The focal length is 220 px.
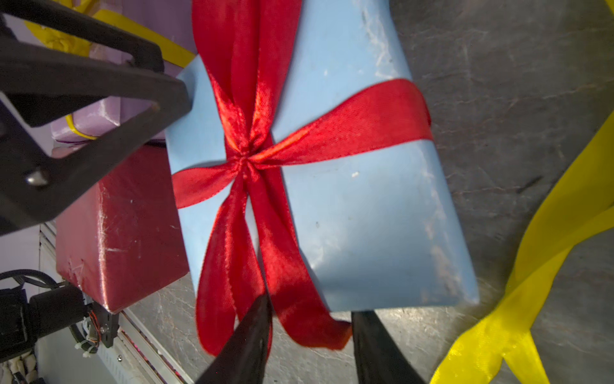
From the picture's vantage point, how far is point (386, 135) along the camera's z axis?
0.069 meters

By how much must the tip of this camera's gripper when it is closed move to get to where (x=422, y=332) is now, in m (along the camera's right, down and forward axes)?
(0.072, 0.036, 0.042)

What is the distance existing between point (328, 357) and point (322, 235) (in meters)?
0.142

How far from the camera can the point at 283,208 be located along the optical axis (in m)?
0.085

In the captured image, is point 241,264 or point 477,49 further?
point 477,49

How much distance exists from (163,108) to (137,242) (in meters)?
0.149

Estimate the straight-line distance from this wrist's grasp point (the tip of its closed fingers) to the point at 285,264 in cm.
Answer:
2.9

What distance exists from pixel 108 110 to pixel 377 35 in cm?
19.7

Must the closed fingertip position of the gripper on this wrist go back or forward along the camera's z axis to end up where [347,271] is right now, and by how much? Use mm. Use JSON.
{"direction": "back", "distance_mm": 22}

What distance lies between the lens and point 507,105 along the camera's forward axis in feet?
0.376

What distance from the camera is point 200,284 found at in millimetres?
97

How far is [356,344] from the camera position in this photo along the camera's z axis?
85mm

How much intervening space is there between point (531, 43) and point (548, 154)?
0.054 m

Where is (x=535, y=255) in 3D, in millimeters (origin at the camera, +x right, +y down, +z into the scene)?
(113, 32, 106)

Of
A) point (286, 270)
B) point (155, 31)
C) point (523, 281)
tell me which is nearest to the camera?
point (286, 270)

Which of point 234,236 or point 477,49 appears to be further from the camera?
point 477,49

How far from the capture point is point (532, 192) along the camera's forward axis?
0.111 meters

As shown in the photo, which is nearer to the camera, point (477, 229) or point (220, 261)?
point (220, 261)

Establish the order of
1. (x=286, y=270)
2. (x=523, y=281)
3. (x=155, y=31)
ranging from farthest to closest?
(x=155, y=31), (x=523, y=281), (x=286, y=270)

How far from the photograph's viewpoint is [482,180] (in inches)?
4.75

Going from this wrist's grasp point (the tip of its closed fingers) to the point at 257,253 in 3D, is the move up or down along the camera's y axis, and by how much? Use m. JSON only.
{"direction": "up", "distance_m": 0.025}

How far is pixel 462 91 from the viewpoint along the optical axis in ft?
0.406

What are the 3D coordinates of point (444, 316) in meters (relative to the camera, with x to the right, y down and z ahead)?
(0.083, 0.074, 0.131)

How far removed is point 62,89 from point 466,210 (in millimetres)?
192

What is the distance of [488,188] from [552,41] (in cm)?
7.2

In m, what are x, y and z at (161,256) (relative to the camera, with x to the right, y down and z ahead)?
(-0.149, 0.066, 0.218)

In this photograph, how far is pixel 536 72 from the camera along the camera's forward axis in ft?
0.358
